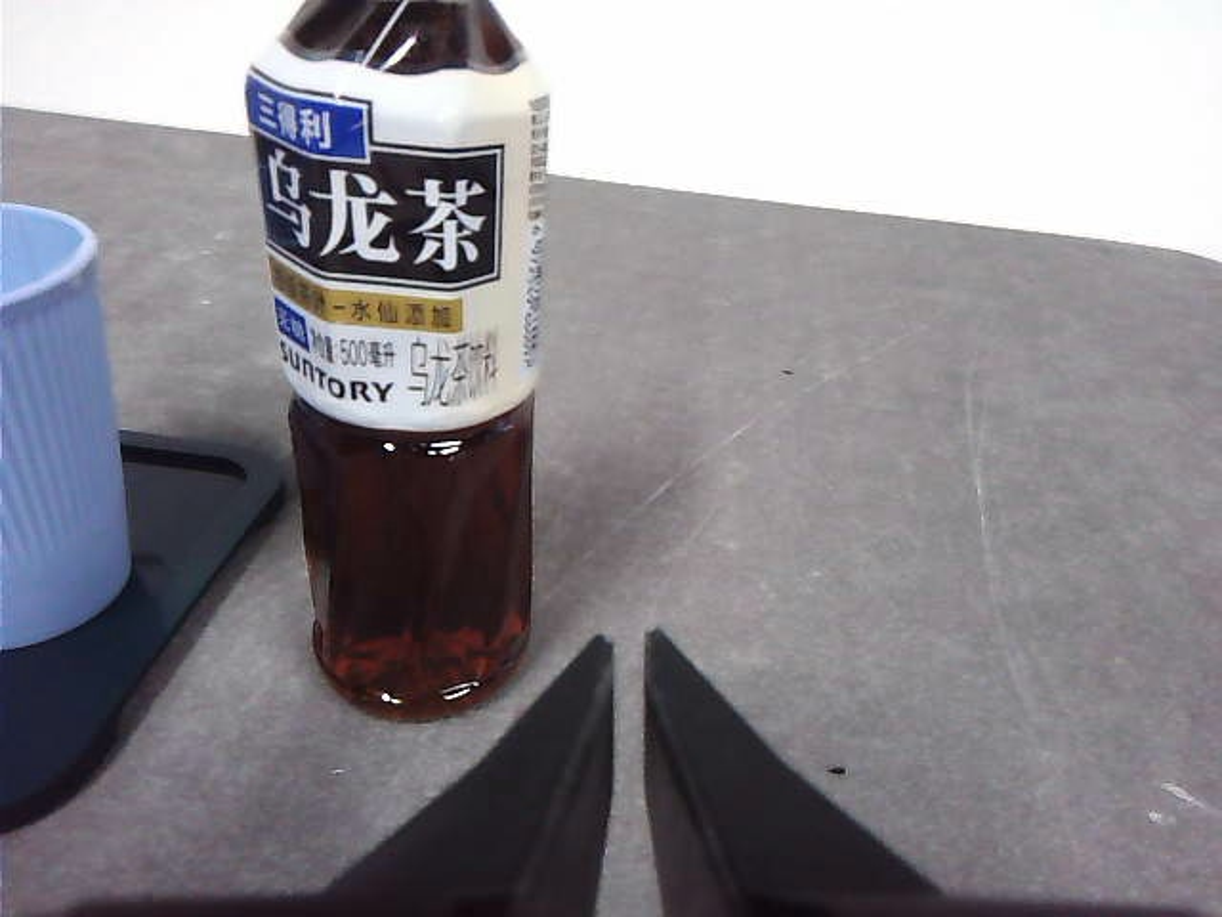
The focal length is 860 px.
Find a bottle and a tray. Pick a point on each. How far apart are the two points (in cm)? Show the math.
Bottle: at (396, 113), depth ≈ 15.4 cm
Tray: at (197, 495), depth ≈ 30.9 cm
Offset across the image ≈ 13.5 cm
Depth offset = 30.9 - 15.4 = 15.5 cm
Total distance = sqrt(offset across the image^2 + depth offset^2) = sqrt(13.5^2 + 15.5^2) = 20.6 cm
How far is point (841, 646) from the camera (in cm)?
28.4
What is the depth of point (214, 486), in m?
0.315
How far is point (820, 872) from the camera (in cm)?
6.8
